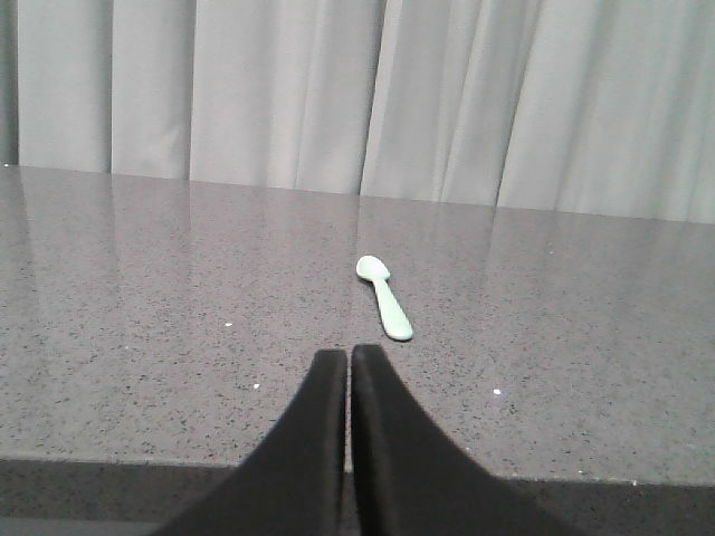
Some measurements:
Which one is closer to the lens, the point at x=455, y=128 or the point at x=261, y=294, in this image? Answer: point at x=261, y=294
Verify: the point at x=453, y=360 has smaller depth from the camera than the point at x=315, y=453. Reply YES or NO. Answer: NO
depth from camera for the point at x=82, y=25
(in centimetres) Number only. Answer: 80.0
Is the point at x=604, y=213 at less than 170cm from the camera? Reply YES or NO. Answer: YES
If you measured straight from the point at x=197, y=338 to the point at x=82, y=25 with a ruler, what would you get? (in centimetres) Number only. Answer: 61.5
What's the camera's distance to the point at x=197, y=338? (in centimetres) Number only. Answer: 40.0
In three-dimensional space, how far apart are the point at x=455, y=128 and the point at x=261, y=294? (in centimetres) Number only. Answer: 51.4
